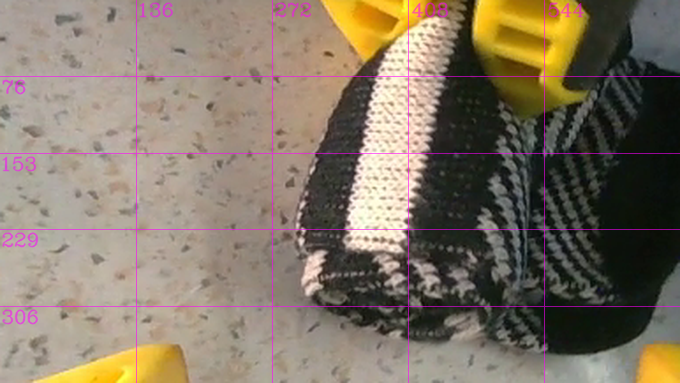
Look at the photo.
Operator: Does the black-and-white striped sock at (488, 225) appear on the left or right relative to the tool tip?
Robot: right
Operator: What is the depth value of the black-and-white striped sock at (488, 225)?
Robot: ~12.1 cm
